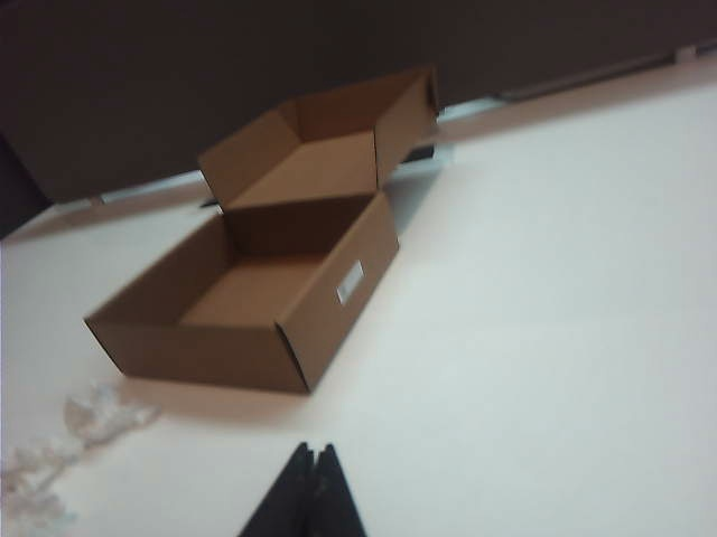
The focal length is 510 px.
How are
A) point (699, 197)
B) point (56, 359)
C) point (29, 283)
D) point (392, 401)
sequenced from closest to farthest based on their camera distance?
1. point (392, 401)
2. point (699, 197)
3. point (56, 359)
4. point (29, 283)

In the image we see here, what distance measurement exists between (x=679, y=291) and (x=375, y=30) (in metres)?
0.52

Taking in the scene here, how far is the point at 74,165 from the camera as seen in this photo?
3.109 feet

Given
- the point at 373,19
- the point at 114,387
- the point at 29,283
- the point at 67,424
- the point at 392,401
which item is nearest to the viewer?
the point at 392,401

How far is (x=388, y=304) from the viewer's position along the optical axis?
1.360 feet

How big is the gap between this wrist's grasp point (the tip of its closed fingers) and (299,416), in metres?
0.25

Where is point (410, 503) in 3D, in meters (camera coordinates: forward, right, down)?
(0.262, 0.023, 0.121)

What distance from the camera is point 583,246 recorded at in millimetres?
396

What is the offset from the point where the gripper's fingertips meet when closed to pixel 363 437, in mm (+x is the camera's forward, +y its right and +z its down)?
(212, 8, 66)

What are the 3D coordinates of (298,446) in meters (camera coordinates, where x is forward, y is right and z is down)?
(0.302, -0.039, 0.107)

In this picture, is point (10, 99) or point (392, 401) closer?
point (392, 401)

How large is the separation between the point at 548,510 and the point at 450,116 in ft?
2.08

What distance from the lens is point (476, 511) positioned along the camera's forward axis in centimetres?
24.7

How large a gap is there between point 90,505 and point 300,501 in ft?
1.06

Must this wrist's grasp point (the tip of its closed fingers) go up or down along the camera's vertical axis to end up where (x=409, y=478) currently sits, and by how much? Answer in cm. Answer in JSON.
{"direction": "down", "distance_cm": 7.7}

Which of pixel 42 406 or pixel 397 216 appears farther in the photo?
pixel 397 216

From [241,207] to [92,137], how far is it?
526 millimetres

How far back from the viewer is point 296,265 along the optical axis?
518 millimetres

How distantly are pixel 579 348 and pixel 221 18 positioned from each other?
0.66 metres

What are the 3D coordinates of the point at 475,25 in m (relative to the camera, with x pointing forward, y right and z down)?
(0.659, 0.142, -0.312)

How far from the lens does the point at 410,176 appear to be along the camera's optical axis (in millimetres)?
628

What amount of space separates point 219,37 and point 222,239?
13.92 inches

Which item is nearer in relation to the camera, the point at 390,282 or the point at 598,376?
the point at 598,376

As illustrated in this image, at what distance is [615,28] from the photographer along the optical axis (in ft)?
2.08

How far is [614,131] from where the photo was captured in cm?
54.7

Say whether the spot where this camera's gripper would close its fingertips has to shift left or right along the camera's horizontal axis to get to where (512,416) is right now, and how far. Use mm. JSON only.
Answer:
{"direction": "right", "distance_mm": 92}

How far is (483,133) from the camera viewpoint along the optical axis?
0.67m
